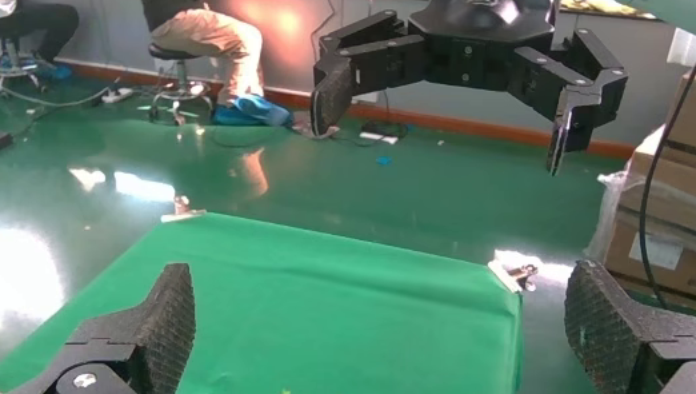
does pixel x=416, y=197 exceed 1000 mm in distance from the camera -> yes
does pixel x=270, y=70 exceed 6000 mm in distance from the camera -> no
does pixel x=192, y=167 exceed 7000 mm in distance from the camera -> no
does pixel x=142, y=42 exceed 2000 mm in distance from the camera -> yes
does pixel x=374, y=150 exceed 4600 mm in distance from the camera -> no
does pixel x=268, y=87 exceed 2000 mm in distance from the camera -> yes
